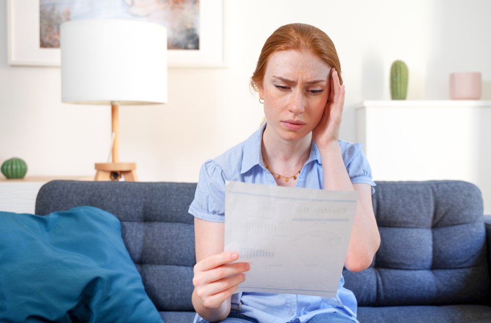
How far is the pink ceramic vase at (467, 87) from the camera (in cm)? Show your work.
Edges: (449, 85), (481, 85)
True span ≈ 19.1 cm
Span in the image = 481 - 449 = 32 px
Focal length ≈ 490 px
Depth = focal length · true span / span in the image = 490 · 19.1 / 32 = 292.5 cm
